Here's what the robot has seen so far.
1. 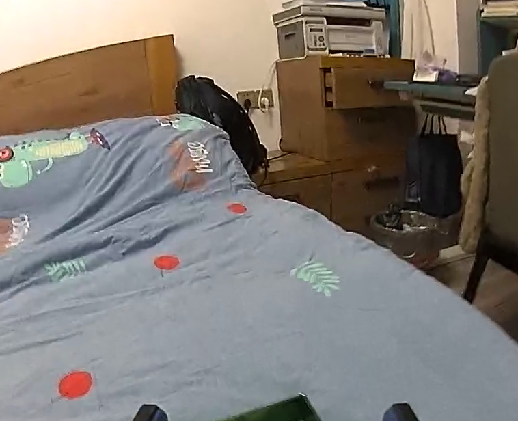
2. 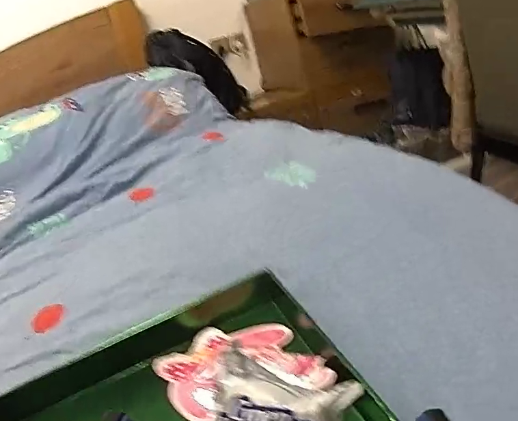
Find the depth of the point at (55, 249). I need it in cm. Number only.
57.3

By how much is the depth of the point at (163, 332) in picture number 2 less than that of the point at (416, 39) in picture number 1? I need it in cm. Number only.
148.2

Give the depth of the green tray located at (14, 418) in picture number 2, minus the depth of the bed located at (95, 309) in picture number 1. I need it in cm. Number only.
-29.2

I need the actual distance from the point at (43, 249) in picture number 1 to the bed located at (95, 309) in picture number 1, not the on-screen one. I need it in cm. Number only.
27.4

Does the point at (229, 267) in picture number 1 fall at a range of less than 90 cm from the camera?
Yep

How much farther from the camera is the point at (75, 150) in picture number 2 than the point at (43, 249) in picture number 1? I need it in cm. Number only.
22.3

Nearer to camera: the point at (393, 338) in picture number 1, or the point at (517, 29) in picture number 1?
point at (393, 338) in picture number 1

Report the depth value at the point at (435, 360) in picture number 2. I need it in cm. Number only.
22.8

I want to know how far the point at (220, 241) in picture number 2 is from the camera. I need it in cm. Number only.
43.9

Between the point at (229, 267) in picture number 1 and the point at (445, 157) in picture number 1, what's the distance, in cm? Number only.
120.8

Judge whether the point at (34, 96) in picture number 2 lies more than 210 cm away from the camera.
Nope

